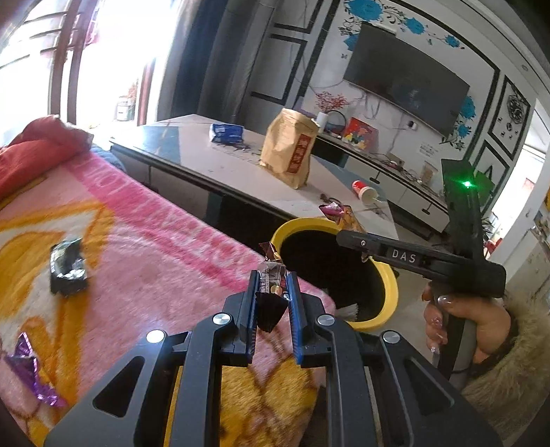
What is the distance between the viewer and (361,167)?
176.3cm

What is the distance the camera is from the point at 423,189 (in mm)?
1726

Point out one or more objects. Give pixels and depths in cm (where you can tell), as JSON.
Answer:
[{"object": "white table", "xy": [219, 162], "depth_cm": 75.2}, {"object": "brown paper bag", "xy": [289, 149], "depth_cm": 69.1}, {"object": "purple foil wrapper", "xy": [30, 373]}, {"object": "blue packet", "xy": [225, 131], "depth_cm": 92.2}, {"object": "dark brown crumpled foil wrapper", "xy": [269, 293], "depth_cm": 10.0}, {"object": "black crumpled wrapper", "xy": [67, 268]}]

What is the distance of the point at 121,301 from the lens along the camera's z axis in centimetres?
15.8

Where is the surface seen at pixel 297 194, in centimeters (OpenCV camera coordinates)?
(7.5, -9.9, 72.9)

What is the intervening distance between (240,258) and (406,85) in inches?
89.20

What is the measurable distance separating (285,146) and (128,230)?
0.586 m

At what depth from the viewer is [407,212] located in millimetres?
1830

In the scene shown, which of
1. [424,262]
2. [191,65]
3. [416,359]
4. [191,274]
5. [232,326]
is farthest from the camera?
[191,65]

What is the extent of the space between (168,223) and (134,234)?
1.97 inches

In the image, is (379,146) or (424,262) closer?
(424,262)

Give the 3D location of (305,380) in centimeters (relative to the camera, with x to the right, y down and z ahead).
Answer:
(2.8, 14.4, 15.7)

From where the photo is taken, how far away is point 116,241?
20.7cm

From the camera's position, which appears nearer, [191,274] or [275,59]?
[191,274]

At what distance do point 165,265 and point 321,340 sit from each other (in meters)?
0.197

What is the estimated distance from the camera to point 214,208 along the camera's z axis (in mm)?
704

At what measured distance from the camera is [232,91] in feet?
5.950

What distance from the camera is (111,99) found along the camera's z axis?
1.764 m
